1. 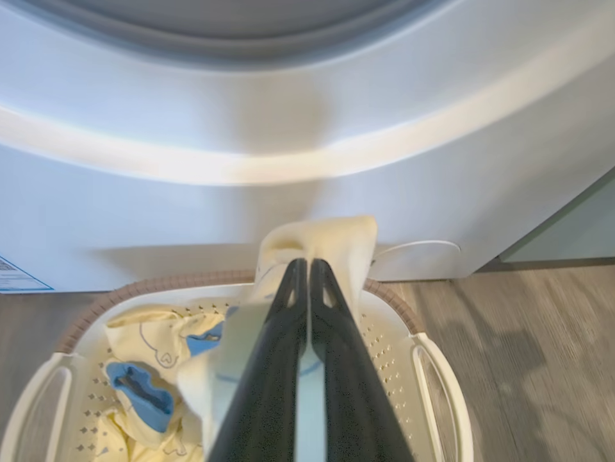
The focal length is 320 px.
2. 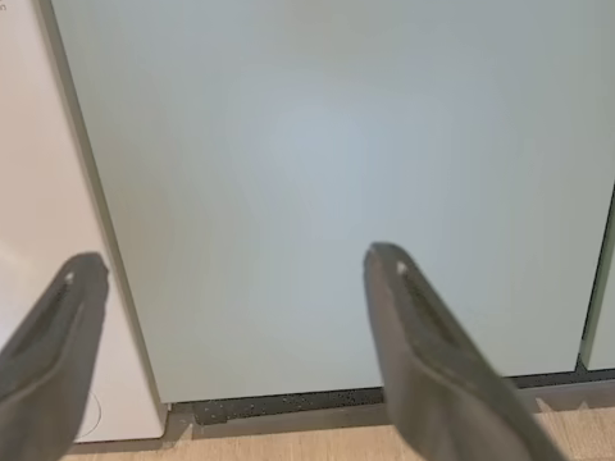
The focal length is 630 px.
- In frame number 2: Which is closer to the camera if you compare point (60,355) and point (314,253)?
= point (60,355)
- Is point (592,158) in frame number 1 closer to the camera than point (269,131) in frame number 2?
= Yes
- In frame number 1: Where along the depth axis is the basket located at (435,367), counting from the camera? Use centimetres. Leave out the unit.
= 24.2
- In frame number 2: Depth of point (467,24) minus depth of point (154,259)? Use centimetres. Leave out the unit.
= -9.3
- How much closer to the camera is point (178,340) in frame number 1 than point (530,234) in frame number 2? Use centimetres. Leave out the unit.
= 29.5
